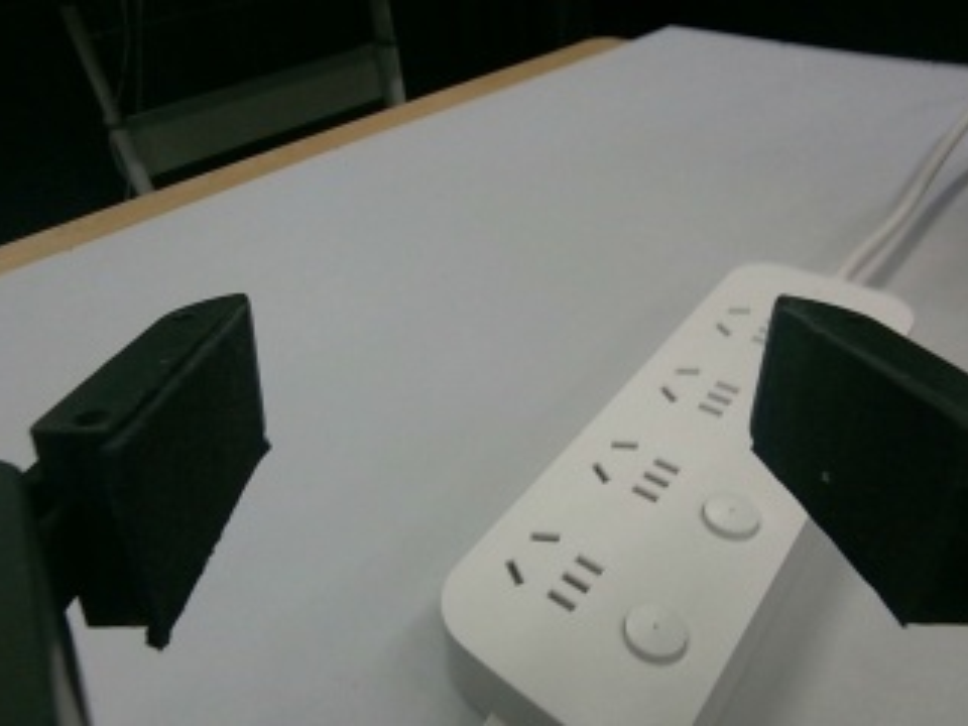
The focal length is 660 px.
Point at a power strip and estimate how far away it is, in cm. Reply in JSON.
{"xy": [612, 594], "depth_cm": 16.6}
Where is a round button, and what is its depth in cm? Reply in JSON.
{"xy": [657, 633], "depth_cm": 15.6}
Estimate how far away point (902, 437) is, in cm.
7.8
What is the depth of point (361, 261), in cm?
37.7
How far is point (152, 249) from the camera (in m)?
0.43
